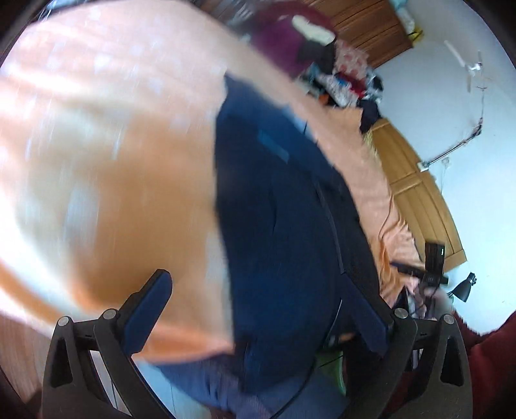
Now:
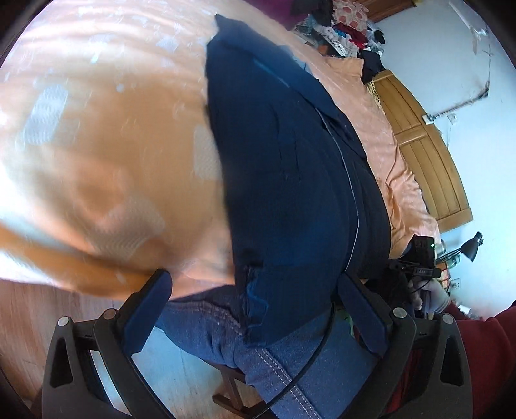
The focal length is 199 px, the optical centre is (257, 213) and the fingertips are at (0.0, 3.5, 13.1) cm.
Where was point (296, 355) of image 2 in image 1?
[279, 401]
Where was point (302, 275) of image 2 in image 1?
[290, 342]
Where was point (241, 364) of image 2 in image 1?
[233, 408]
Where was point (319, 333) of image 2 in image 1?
[298, 386]
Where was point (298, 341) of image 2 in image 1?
[282, 392]
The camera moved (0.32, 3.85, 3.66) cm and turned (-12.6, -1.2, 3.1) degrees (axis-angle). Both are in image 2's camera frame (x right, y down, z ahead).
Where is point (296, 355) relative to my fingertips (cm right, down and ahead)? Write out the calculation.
Same point in image 1: (279, 401)
Lens distortion: too large to triangulate
Depth ≈ 14.1 cm
Right of the camera ≈ 3.5 cm
Down from the camera ≈ 12.5 cm
Offset = (right, down, depth) − fingertips = (3.5, 12.5, 14.1) − (0.0, 3.5, 13.1) = (3.5, 9.0, 1.0) cm
If I closed now, would that point be between the fingertips? no
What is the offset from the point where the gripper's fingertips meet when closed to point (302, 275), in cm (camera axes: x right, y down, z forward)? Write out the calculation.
Same point in image 1: (290, 342)
Lens distortion: too large to triangulate
Depth ≈ 17.2 cm
Right of the camera ≈ 4.2 cm
Down from the camera ≈ 5.6 cm
Offset = (right, down, depth) − fingertips = (4.2, 5.6, 17.2) − (0.0, 3.5, 13.1) = (4.2, 2.1, 4.1) cm
If I closed now, would that point be between the fingertips? no
